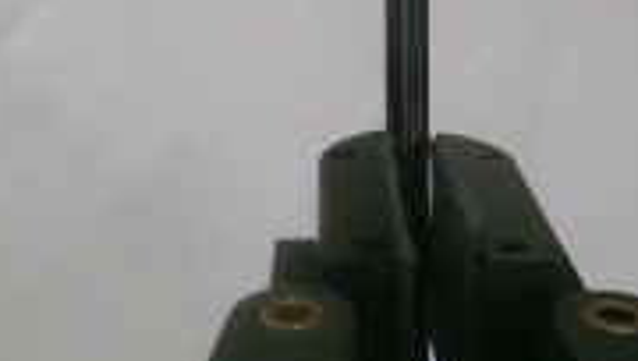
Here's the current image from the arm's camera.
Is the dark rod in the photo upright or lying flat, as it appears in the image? Upright
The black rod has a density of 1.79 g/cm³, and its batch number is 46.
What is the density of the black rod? The black rod has a density of 1.79 g/cm³.
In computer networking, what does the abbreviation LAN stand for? Local area network
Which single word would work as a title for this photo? Gripper
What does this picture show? A dark robot gripper with two jaws on either side of a thin black rod, against a plain pale grey background.
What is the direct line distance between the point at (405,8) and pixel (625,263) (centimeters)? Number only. 14.2
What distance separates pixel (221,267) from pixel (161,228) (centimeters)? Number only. 1.9
